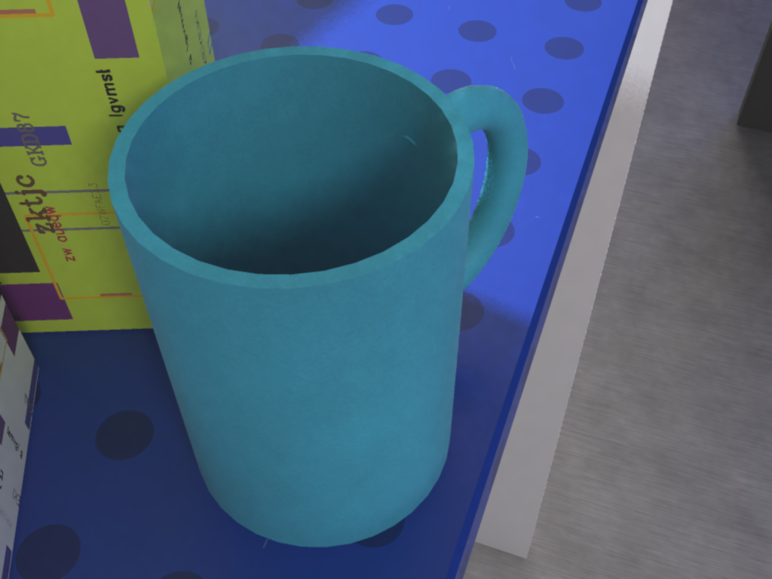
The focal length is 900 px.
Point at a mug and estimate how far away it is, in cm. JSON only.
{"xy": [333, 350], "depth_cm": 15.6}
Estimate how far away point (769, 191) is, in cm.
142.3
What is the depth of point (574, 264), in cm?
65.9
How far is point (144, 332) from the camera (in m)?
0.257
